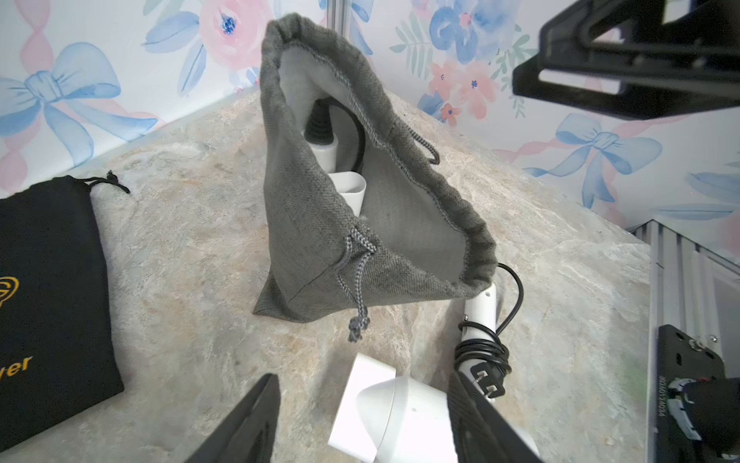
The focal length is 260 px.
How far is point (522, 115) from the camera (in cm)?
48.7
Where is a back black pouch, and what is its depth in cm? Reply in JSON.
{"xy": [60, 375], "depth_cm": 22.2}
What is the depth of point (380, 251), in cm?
12.4
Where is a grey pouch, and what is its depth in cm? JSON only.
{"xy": [360, 246], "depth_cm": 12.7}
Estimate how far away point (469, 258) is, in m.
0.165
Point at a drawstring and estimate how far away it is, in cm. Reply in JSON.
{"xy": [111, 179], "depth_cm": 33.1}
